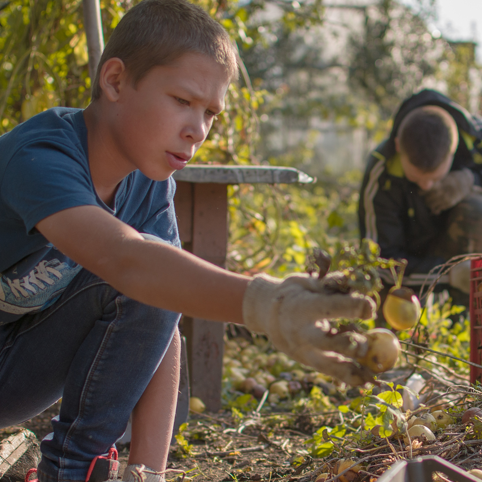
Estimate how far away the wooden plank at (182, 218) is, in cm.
263.9
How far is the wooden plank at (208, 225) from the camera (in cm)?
265.6
